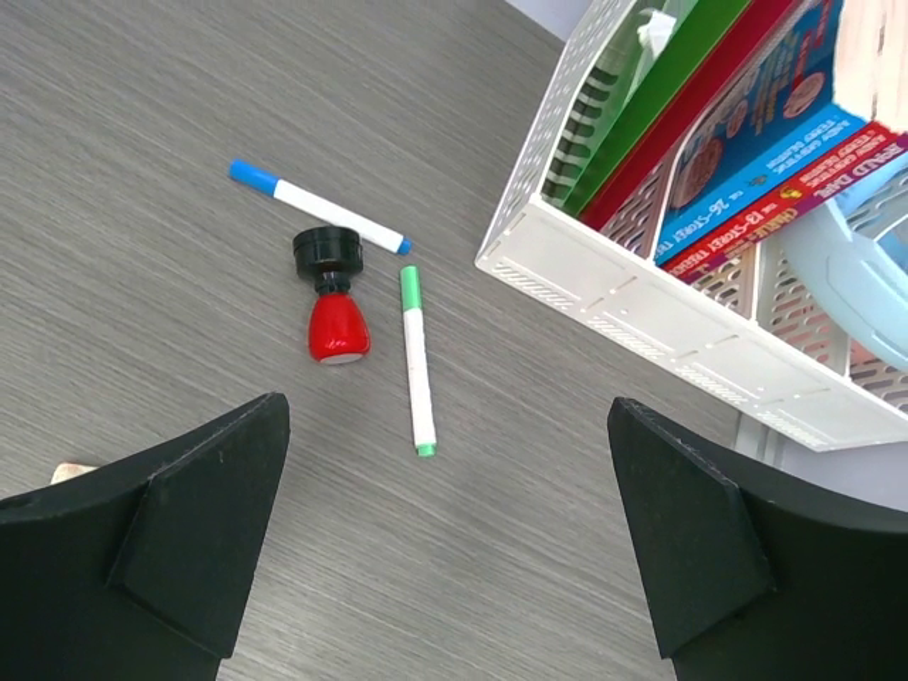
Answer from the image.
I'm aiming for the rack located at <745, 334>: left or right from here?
Right.
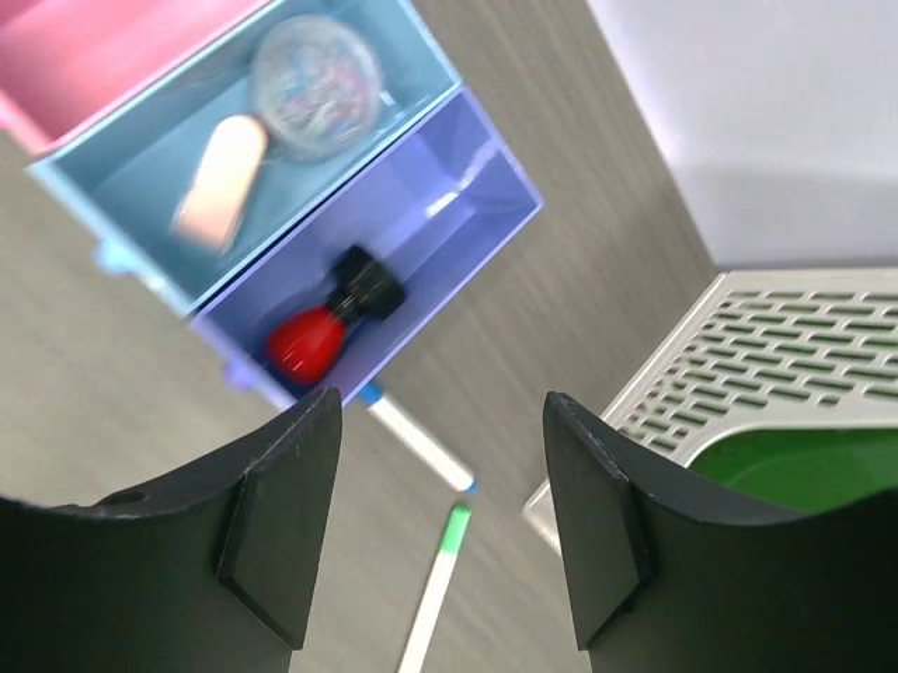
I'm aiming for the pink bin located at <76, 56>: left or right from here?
Left.
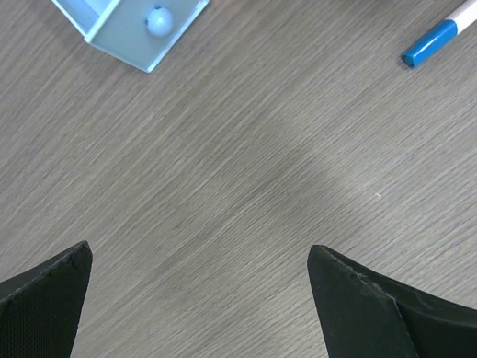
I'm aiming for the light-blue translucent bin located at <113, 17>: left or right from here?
Left.
